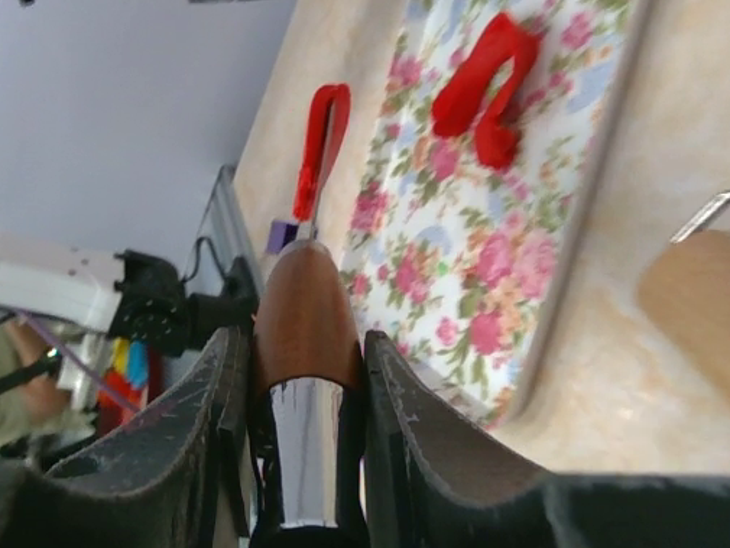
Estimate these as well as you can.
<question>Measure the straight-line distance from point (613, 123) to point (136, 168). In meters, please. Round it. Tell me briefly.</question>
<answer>About 0.71 meters apart.</answer>
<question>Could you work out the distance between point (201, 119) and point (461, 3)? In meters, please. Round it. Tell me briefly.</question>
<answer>It comes to 0.51 meters.</answer>
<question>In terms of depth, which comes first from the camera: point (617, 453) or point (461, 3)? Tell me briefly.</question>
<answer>Point (617, 453) is closer to the camera.</answer>
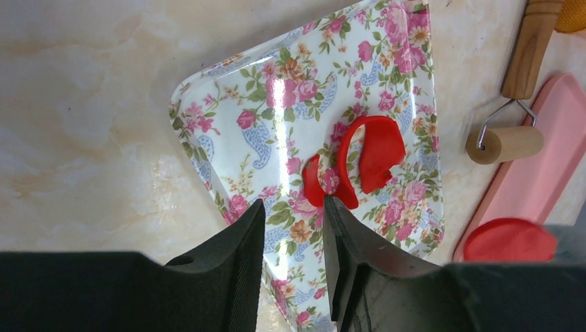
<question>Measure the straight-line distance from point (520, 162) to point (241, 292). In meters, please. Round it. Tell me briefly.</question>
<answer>About 0.49 meters apart.</answer>
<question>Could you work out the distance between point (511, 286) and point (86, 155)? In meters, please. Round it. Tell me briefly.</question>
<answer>It comes to 0.20 meters.</answer>
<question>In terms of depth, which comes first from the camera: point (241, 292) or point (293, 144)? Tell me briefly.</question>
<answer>Point (241, 292) is closer to the camera.</answer>
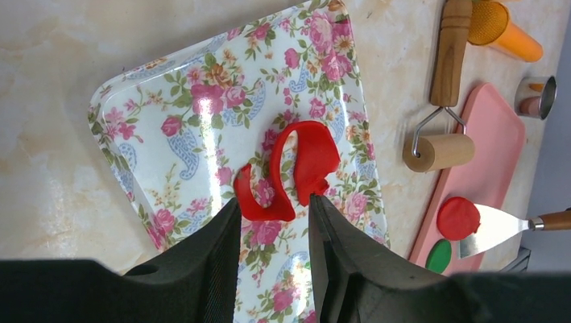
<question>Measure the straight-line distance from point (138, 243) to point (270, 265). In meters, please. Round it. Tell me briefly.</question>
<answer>About 0.12 meters apart.</answer>
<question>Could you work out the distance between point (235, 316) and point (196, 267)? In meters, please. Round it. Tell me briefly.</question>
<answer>It comes to 0.25 meters.</answer>
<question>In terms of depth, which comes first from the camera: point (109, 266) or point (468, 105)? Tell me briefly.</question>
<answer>Point (109, 266) is closer to the camera.</answer>
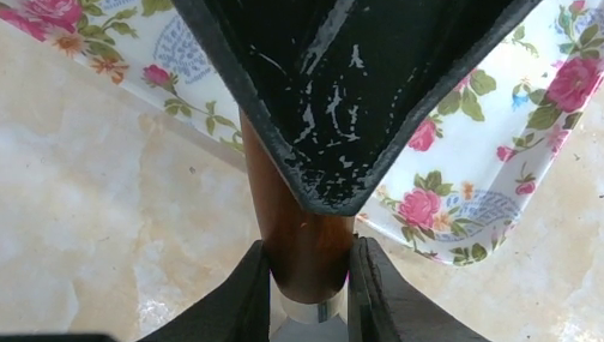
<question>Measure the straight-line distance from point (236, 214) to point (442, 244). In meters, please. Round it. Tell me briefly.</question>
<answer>About 0.09 meters apart.</answer>
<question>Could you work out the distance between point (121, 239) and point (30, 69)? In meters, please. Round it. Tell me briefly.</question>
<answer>It comes to 0.07 meters.</answer>
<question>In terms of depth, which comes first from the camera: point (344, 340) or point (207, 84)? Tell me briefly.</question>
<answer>Point (344, 340) is closer to the camera.</answer>
